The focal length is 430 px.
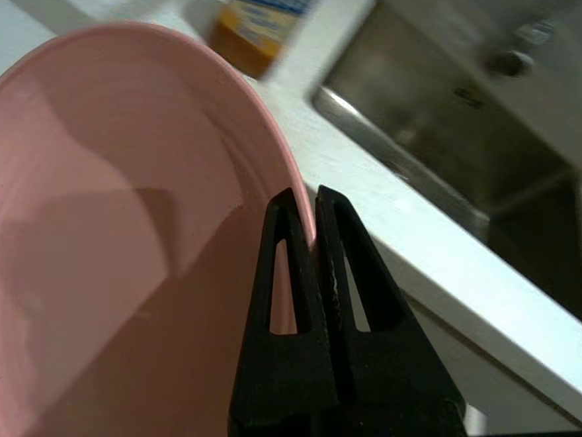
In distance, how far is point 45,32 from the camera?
0.348 metres

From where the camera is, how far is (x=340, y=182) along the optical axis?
0.430 m

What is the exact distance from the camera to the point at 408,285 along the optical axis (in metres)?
0.442

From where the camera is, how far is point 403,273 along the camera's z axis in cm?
43.2
